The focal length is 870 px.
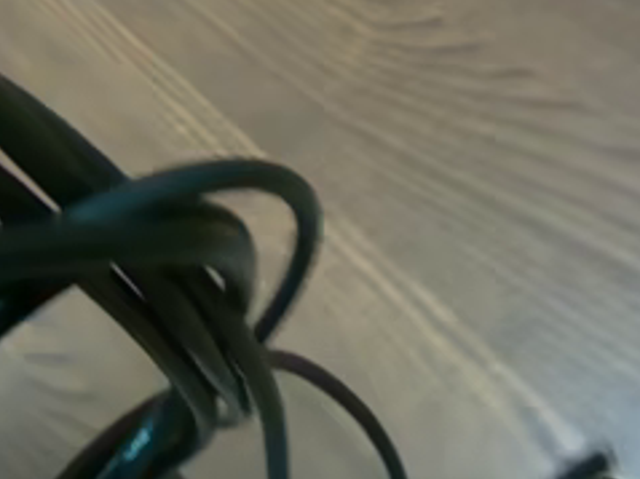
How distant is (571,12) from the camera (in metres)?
0.479

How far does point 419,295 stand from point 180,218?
0.336 meters

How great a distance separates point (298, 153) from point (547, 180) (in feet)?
0.430

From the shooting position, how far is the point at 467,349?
0.421 m

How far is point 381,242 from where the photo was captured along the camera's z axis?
1.494 ft

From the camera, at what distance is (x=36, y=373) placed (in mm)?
487

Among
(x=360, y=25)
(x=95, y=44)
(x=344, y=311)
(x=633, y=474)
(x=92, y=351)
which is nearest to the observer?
(x=633, y=474)

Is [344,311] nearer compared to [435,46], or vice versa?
[344,311]

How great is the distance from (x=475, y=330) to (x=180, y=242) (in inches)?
12.92

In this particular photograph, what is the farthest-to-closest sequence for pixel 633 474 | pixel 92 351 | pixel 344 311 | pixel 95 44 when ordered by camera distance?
pixel 95 44 > pixel 92 351 > pixel 344 311 > pixel 633 474

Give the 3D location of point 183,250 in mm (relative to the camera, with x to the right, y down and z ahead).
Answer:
(-17, 1, 110)

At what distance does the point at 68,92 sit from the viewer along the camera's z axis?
0.576m

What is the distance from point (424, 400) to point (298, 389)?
0.061 meters

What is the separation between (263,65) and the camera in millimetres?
528

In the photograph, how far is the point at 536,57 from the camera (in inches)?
18.63

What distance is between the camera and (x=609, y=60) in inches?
18.09

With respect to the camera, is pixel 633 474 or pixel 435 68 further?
pixel 435 68

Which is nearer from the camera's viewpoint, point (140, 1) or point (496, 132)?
point (496, 132)

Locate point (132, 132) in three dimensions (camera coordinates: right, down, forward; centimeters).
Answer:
(-11.9, -6.8, 54.1)

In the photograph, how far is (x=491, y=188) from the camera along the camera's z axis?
1.478 ft

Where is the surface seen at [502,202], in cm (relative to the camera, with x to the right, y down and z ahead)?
(8.5, -1.9, 44.5)

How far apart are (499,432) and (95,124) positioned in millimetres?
313

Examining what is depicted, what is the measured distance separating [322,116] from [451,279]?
0.124m
